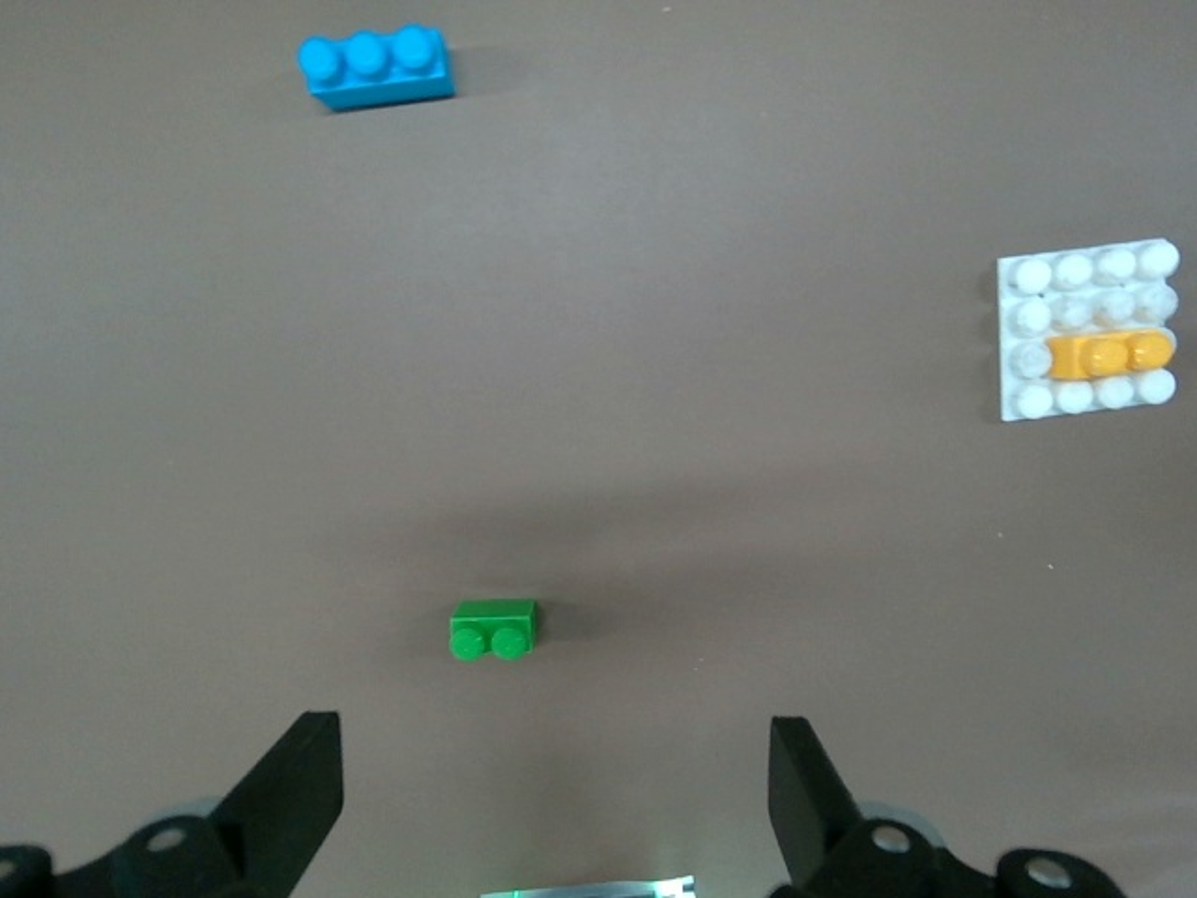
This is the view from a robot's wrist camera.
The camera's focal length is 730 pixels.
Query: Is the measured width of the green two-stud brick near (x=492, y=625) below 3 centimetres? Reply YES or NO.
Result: NO
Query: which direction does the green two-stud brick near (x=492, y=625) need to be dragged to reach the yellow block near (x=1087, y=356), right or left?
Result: right
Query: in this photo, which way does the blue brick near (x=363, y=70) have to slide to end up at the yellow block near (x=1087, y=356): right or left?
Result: right
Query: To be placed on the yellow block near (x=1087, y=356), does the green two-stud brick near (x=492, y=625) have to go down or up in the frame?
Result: up
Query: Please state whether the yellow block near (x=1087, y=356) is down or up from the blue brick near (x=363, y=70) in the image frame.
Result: down
